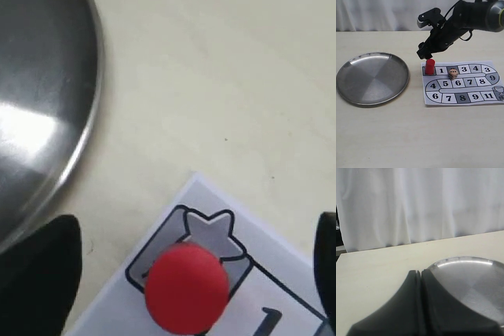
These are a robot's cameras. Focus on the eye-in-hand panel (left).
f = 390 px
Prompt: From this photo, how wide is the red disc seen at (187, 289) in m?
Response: about 0.033 meters

